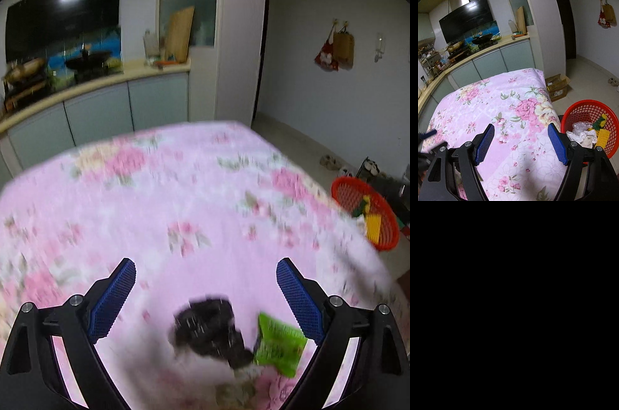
the open cardboard box seen at column 557, row 86 further from lens than the tiled floor seen at column 591, row 77
nope
Depth estimate for pixel column 471, row 162, please. (in inches) Round it. Use a full sentence.
The camera sees pixel column 471, row 162 at a depth of 2 inches.
does pixel column 565, row 146 sit further than 6 inches away from the lens
nope
Estimate the true distance between the tiled floor seen at column 591, row 77 and the beige kitchen counter seen at column 485, row 51. (in inches) Round it. Use a full sentence.
Between the tiled floor seen at column 591, row 77 and the beige kitchen counter seen at column 485, row 51, the distance is 67 inches.
How far is the pink floral cloth seen at column 494, row 111 from me, looking through this camera? (in inches) Round it. Use a full sentence.
The z-distance from the camera to the pink floral cloth seen at column 494, row 111 is 12 inches.
Work out how far pixel column 555, row 168 is from the black wok seen at column 482, row 38. (in inches) Round it. Use a full sentence.
The straight-line distance between pixel column 555, row 168 and the black wok seen at column 482, row 38 is 54 inches.
The black wok seen at column 482, row 38 is how far from the camera? (in inches) Round it. Use a full sentence.
In this image, the depth of the black wok seen at column 482, row 38 is roughly 39 inches.
